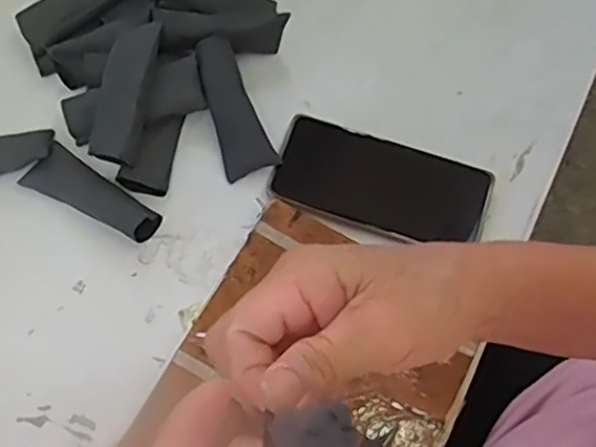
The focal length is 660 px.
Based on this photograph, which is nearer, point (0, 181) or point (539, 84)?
point (0, 181)

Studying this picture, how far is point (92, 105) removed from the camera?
48.2 cm

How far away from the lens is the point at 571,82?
56.2cm

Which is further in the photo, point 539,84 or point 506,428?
point 539,84

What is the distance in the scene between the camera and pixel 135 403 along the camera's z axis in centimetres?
44.5

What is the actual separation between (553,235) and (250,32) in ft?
3.331

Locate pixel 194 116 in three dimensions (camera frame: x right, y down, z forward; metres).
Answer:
(-0.080, -0.082, 0.512)

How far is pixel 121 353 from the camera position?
1.508 feet

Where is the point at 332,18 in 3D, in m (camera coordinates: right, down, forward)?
(0.029, -0.177, 0.578)

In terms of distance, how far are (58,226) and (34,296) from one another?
2.12 inches

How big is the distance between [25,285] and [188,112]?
17.5 centimetres

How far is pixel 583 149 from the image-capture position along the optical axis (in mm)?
1422

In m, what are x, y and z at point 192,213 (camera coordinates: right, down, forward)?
(-0.079, -0.007, 0.496)

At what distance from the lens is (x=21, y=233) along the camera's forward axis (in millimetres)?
482

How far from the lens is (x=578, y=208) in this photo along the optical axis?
1.390 m

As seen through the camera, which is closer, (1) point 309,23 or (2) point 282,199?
(2) point 282,199

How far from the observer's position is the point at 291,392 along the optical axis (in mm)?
233

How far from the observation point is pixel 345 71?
1.832 feet

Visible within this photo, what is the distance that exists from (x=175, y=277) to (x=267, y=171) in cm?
10.5

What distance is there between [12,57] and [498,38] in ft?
1.351

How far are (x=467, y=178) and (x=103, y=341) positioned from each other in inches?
11.65
